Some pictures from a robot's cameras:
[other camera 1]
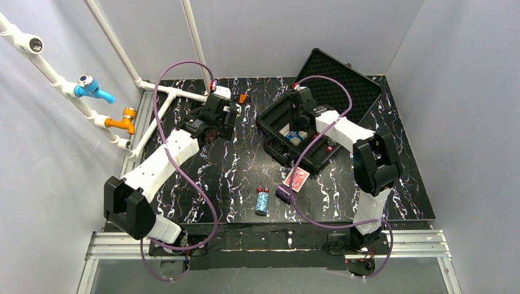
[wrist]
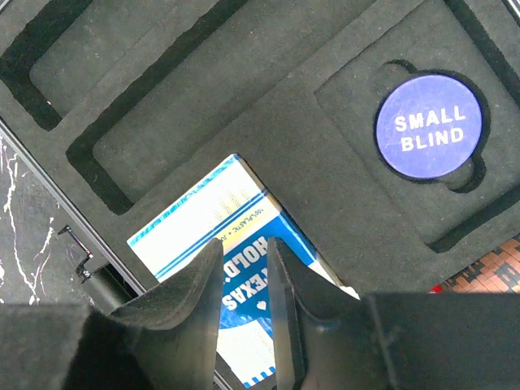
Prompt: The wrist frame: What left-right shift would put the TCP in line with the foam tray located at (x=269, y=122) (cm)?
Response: 1.1 cm to the right

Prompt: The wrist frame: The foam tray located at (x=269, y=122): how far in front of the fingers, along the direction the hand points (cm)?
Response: 4.1 cm

